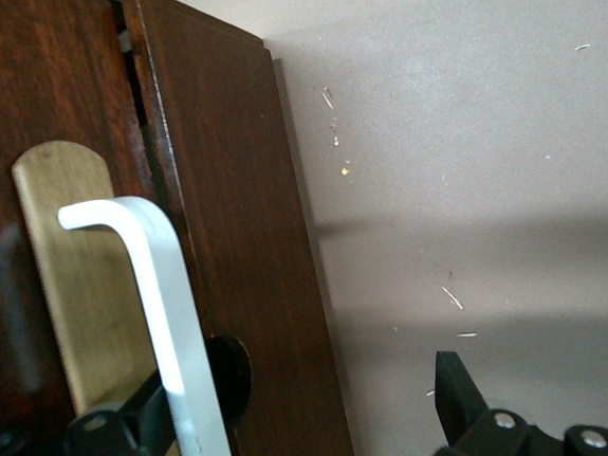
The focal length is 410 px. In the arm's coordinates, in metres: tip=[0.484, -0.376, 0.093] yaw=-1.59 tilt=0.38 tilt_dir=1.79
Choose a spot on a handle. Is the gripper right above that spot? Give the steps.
Handle: at (144, 228)
Where the gripper would land: (385, 277)
Error right in the picture ≈ -0.030 m
Error up in the picture ≈ 0.063 m
Picture right, in the arm's axes = (cos(yaw), sin(yaw)) = (cos(-1.59), sin(-1.59)) = (-0.019, -1.000)
Picture up, in the arm's axes = (-sin(yaw), cos(yaw)) = (1.000, -0.019)
Move = error right · picture right + error up · picture up = -0.030 · (-0.019, -1.000) + 0.063 · (1.000, -0.019) = (0.064, 0.029) m
New position = tip + move = (0.484, -0.376) + (0.064, 0.029) = (0.548, -0.347) m
Distance to move = √(0.064² + 0.029²) = 0.070 m
Lined up (within 0.02 m)? 0.070 ≥ 0.02, so no
